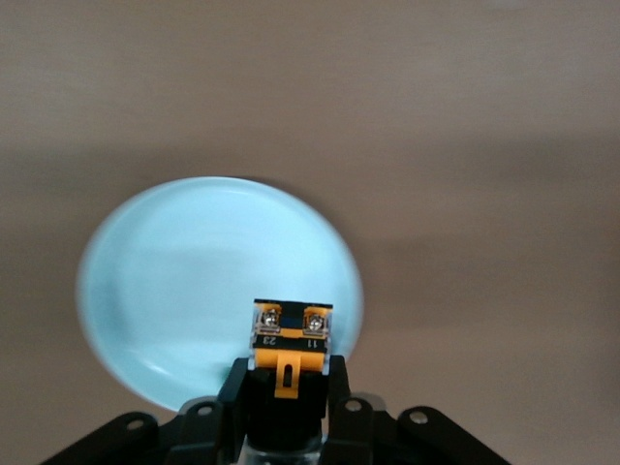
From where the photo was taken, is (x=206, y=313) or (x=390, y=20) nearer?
(x=390, y=20)

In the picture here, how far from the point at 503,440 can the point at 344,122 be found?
0.31m

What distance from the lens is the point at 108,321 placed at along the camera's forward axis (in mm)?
263

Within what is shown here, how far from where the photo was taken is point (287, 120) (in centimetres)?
24.1

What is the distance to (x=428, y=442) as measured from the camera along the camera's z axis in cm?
9.8

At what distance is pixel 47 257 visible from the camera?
0.849ft

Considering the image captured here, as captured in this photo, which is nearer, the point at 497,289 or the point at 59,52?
the point at 59,52

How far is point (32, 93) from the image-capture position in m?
0.23

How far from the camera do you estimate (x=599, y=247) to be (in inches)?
11.14

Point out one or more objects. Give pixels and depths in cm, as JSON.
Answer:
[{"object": "orange switch", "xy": [292, 341], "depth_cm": 13.7}]

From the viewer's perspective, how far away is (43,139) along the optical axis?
235 mm

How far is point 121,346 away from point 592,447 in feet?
1.38

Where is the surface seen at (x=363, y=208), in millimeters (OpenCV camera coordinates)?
(35, -19, 262)

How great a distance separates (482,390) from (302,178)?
0.781 ft

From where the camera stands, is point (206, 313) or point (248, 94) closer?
point (248, 94)

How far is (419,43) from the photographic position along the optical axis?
23.1cm

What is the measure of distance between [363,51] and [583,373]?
0.32m

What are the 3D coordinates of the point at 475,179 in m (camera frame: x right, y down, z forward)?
(0.113, -0.040, 0.261)
